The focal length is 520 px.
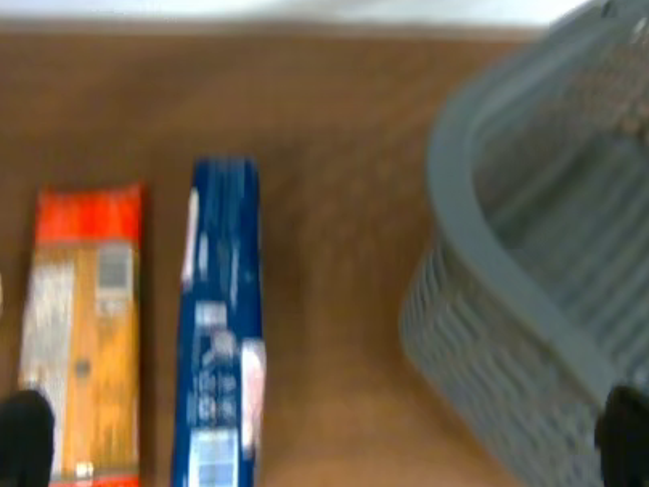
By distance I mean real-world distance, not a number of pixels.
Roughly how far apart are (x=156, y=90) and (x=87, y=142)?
89 millimetres

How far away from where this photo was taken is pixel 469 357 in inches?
12.48

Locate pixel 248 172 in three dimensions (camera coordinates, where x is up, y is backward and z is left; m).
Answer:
(0.059, -0.437, 0.063)

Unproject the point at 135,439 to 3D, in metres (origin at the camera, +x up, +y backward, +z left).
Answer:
(-0.147, -0.400, 0.141)

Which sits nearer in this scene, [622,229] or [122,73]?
[622,229]

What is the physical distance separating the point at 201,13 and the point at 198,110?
0.127 meters

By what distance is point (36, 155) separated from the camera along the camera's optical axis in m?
0.503

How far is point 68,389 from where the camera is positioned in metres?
0.398

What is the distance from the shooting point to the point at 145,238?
0.481 m

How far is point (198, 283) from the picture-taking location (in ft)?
1.302

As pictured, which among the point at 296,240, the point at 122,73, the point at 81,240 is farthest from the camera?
the point at 122,73

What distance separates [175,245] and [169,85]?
18.4 centimetres

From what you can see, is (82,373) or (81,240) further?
(81,240)

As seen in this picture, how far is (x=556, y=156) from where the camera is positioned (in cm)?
53.5

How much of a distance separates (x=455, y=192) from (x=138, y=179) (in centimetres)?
37.8

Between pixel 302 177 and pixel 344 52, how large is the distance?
177 millimetres

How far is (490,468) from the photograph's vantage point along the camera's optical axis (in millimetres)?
405

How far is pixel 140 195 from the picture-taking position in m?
0.480

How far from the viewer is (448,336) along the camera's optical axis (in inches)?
12.58

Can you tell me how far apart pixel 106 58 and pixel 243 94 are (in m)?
0.149

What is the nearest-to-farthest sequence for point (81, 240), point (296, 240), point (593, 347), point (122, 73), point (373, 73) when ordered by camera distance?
point (593, 347), point (81, 240), point (296, 240), point (122, 73), point (373, 73)

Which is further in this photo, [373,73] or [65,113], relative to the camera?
[373,73]

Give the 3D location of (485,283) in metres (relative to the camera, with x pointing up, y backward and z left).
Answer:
(-0.015, -0.191, -0.060)
